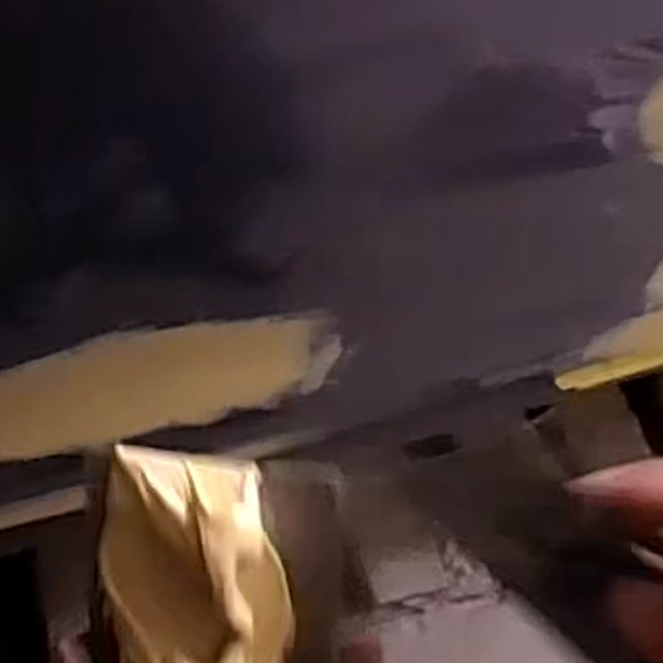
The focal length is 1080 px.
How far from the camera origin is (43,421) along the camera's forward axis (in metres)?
0.812

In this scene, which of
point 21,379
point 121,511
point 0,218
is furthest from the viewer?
point 0,218

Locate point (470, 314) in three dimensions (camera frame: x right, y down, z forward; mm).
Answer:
(189, -22, 1489)

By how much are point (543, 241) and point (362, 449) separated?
0.386m

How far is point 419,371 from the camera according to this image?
1.517 meters

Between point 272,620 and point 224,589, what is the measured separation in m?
0.029

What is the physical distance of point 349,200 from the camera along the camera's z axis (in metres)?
1.453

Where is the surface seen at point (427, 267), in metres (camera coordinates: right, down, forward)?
(0.129, -0.086, 1.473)

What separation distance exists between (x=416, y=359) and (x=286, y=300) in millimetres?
199

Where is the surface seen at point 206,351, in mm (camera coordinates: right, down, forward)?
(-97, 16, 840)

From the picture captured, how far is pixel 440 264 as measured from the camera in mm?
1468

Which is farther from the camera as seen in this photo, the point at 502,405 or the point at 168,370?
the point at 502,405

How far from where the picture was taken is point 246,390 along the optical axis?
2.837ft

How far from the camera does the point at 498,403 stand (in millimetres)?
1515

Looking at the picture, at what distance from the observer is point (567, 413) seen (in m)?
1.513

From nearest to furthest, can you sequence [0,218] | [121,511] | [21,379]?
[121,511] → [21,379] → [0,218]

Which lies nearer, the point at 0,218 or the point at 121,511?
the point at 121,511

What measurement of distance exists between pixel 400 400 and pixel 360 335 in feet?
0.366

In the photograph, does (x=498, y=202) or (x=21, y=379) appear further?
(x=498, y=202)

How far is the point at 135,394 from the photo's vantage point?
33.01 inches

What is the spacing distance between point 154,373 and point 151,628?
0.544 meters

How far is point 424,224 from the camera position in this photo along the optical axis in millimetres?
1455

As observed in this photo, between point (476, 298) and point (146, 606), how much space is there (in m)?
1.213
